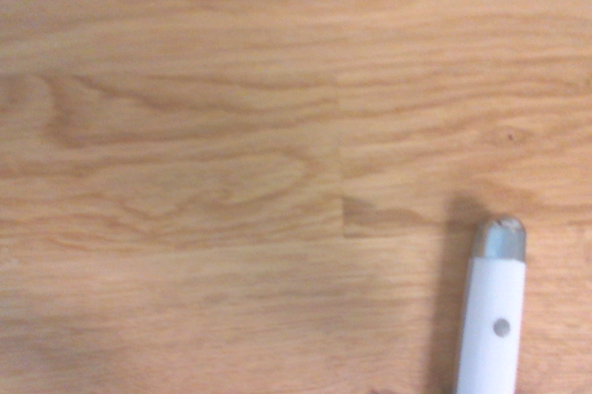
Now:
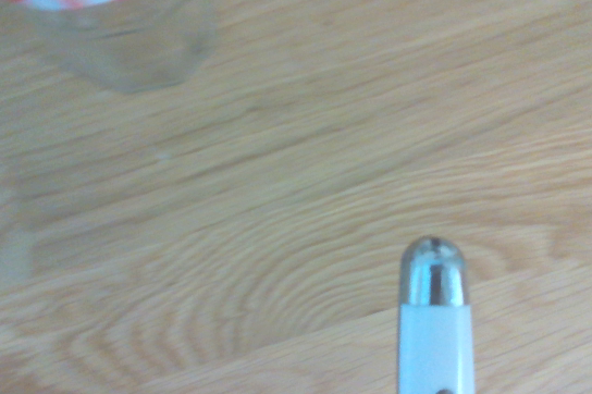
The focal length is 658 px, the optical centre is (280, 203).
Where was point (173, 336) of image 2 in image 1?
out of view
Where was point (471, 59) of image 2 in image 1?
out of view
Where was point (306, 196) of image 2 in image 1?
out of view
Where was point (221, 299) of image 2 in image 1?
out of view
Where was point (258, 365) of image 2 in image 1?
out of view
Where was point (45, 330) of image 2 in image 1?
out of view
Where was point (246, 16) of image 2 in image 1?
out of view
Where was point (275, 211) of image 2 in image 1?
out of view
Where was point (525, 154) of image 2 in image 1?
out of view
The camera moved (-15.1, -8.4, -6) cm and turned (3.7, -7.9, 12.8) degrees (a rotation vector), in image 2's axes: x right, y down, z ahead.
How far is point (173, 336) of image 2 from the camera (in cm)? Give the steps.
In image 1: out of view, so can't triangulate
Depth by eye ~ 24.1 cm
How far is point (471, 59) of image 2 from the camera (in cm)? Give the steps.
In image 1: out of view, so can't triangulate
Depth by eye ~ 26.0 cm
